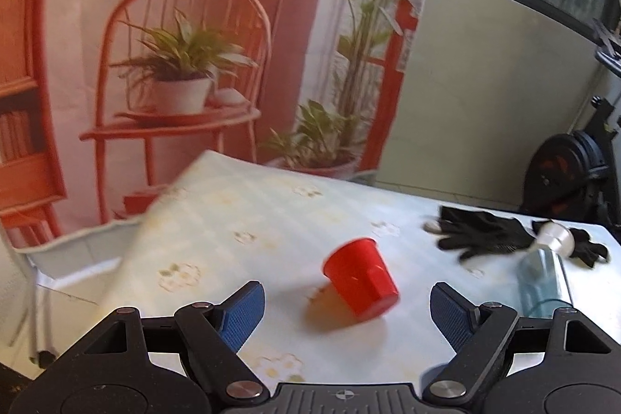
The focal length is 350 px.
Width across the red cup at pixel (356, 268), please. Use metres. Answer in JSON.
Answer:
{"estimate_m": 0.054}
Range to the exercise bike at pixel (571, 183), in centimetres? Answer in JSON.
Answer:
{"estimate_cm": 118.2}
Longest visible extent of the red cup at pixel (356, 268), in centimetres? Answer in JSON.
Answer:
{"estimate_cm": 7.9}
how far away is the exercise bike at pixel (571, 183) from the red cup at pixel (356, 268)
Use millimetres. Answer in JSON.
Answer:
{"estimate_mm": 1246}
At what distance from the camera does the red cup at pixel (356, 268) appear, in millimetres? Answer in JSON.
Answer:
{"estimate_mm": 332}
